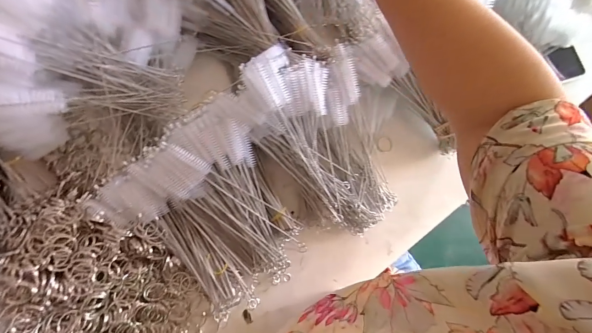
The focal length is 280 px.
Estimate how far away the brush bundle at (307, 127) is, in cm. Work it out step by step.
Edge pixels: (267, 49), (379, 220)
Actual span ≈ 26.0 cm
Span in the image = √((379 − 267)² + (220 − 49)²) = 204 px
Depth = focal length × actual span / span in the image = 280 × 26.0 / 204 = 35.7 cm
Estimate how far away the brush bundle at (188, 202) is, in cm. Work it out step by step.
Edge pixels: (162, 136), (288, 279)
Actual span ≈ 23.0 cm
Span in the image = √((288 − 162)² + (279 − 136)²) = 191 px
Depth = focal length × actual span / span in the image = 280 × 23.0 / 191 = 33.7 cm
